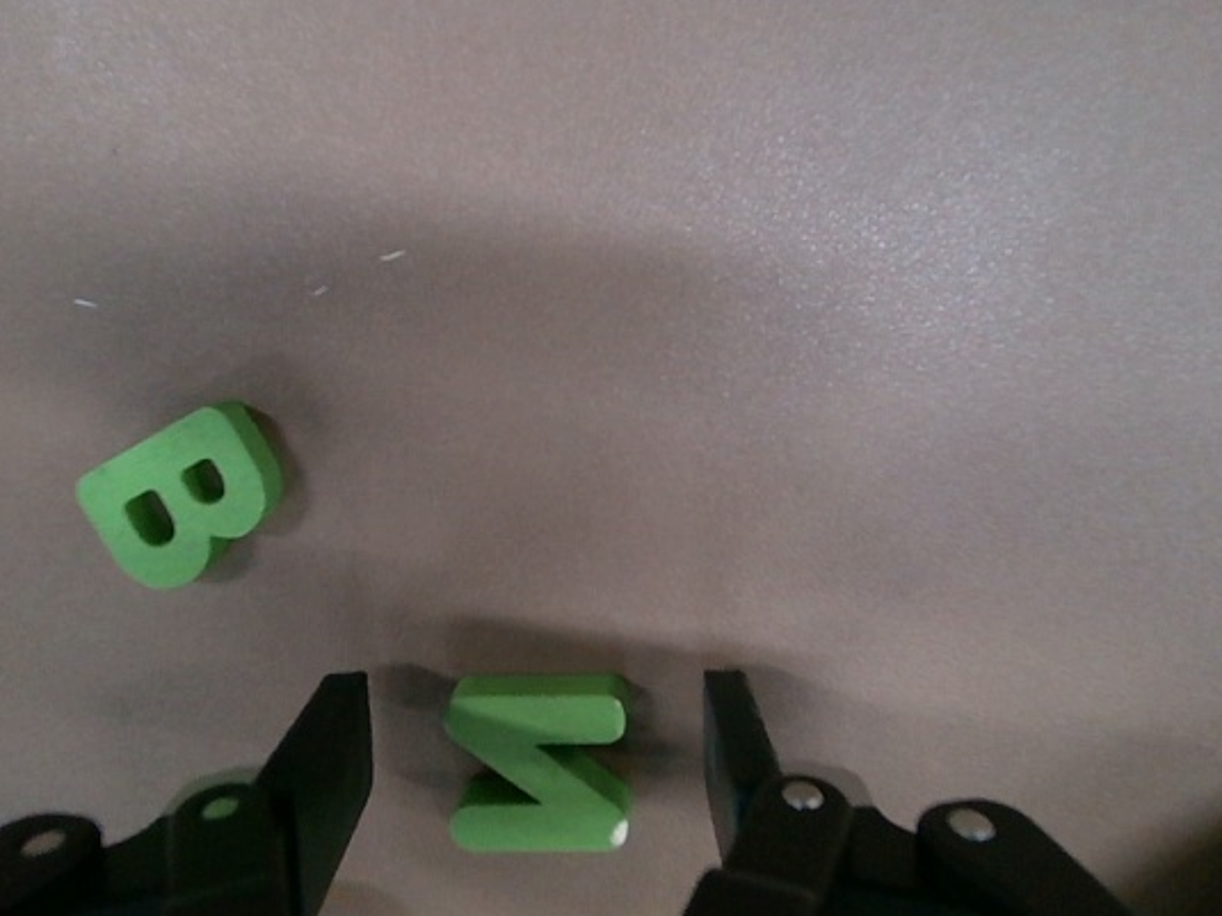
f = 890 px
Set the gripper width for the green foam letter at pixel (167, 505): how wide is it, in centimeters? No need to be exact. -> 2 centimetres.
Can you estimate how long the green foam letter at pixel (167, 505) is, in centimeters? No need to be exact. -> 3 centimetres.
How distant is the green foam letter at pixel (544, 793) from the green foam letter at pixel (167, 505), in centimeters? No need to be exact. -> 8 centimetres.
